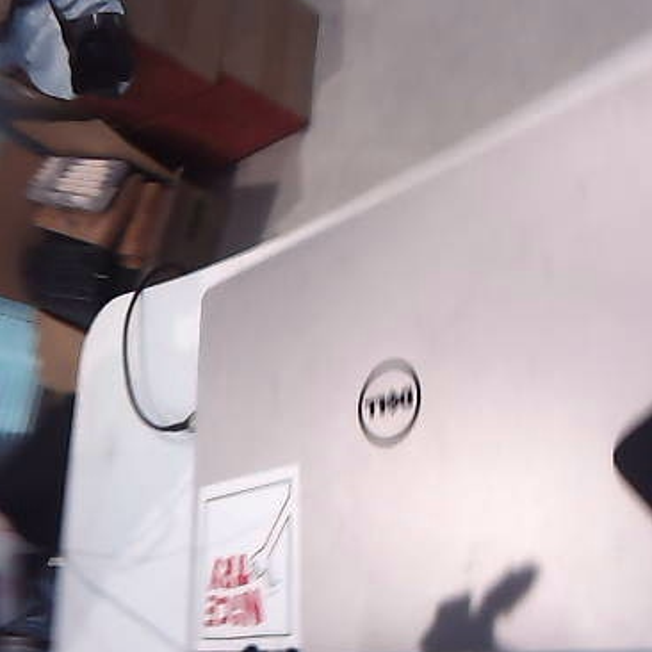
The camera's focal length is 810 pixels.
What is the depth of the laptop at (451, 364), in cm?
37.7
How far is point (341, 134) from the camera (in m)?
1.646
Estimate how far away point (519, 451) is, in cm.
32.5
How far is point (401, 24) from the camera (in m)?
1.589
